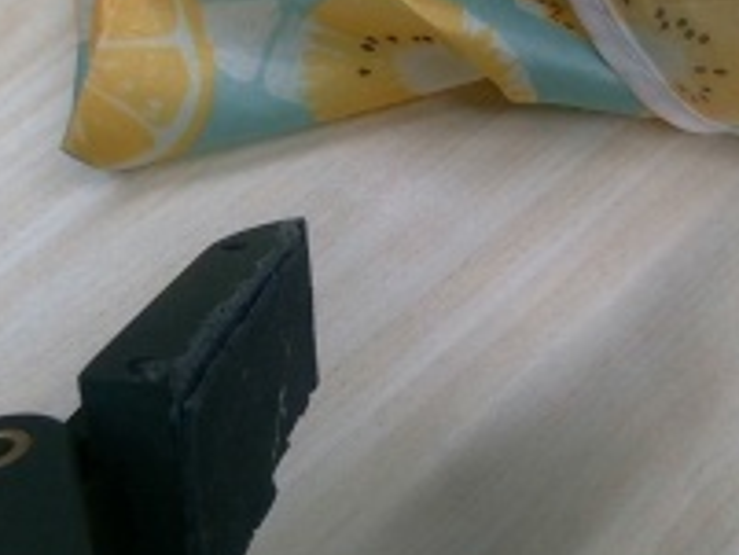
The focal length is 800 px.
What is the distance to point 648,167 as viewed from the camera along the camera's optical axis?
5.58 inches

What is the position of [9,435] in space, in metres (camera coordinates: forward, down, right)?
(0.072, 0.012, -0.028)

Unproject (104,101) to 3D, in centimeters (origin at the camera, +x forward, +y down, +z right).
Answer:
(13.4, -2.8, -4.1)

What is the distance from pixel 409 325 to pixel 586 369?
0.031m

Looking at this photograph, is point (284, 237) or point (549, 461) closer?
point (284, 237)

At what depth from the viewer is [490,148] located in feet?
0.477

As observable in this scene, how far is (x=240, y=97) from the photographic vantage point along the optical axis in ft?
0.455

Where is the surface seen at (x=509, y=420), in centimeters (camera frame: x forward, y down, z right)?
(13.3, 2.4, 2.4)

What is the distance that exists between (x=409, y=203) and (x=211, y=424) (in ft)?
0.258

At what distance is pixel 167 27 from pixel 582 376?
0.088 metres

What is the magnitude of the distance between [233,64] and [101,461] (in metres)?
0.082

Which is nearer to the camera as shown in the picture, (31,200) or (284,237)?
(284,237)

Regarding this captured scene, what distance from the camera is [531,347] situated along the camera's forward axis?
0.136m

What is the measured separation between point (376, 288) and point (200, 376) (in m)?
0.071

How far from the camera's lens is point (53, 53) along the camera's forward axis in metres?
0.159

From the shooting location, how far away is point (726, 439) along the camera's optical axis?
12.8 cm

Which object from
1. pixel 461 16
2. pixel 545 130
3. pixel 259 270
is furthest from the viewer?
pixel 545 130

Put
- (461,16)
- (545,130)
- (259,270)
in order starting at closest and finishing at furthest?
(259,270), (461,16), (545,130)

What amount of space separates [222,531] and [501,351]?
0.070 m

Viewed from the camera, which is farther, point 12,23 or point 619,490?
point 12,23

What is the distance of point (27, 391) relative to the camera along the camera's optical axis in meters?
0.142

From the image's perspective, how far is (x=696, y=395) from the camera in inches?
5.13

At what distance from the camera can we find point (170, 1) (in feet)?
0.429
